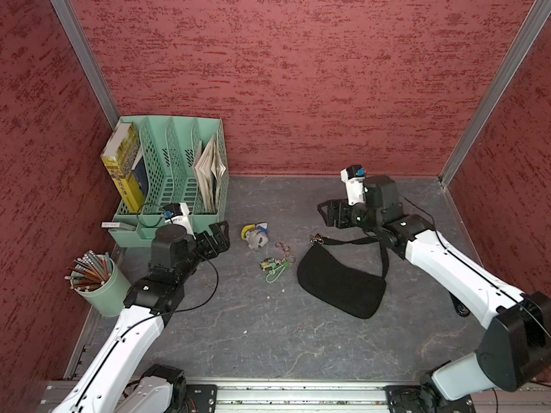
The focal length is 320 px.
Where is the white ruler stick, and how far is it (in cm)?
(104, 224), 86.9 cm
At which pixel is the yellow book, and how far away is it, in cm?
(120, 153), 93.3 cm
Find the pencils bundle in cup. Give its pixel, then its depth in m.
(89, 271), 0.827 m
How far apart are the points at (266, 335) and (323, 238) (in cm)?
35.1
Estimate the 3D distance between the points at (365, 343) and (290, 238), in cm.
38.2
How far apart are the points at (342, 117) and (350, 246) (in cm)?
43.1
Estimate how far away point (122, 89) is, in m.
0.99
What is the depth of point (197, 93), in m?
1.00
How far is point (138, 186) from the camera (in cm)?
104.3
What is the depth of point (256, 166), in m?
1.24
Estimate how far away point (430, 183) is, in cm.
122.2
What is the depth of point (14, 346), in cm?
67.8
